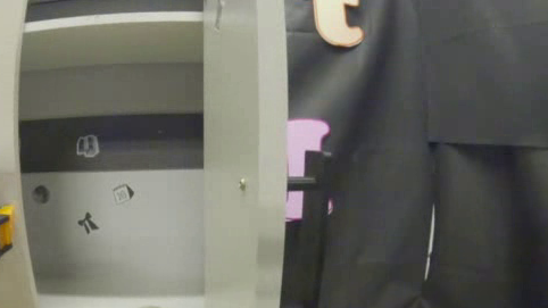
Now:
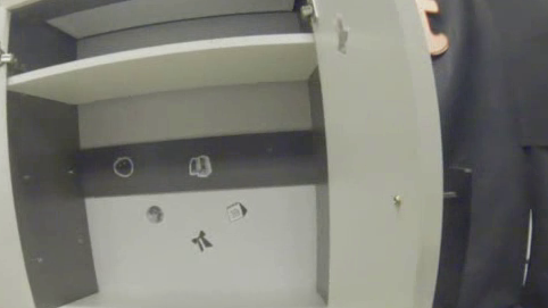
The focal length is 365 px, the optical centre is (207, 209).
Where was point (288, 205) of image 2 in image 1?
[175, 188]
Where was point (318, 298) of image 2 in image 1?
[198, 286]
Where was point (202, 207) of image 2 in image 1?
[89, 188]
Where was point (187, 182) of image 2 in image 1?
[74, 162]
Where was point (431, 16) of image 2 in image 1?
[350, 9]
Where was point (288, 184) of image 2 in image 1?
[176, 167]
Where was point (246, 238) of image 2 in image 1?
[131, 221]
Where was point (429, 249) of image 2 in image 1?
[271, 239]
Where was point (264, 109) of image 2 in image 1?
[155, 91]
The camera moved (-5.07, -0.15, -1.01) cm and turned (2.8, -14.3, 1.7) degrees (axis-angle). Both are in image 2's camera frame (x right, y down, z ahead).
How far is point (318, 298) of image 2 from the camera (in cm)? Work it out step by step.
Same point in image 1: (198, 286)
Lens distortion: too large to triangulate
Depth by eye ≈ 66.4 cm
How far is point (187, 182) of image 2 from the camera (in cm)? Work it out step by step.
Same point in image 1: (74, 162)
Lens distortion: too large to triangulate
Depth by eye ≈ 75.2 cm
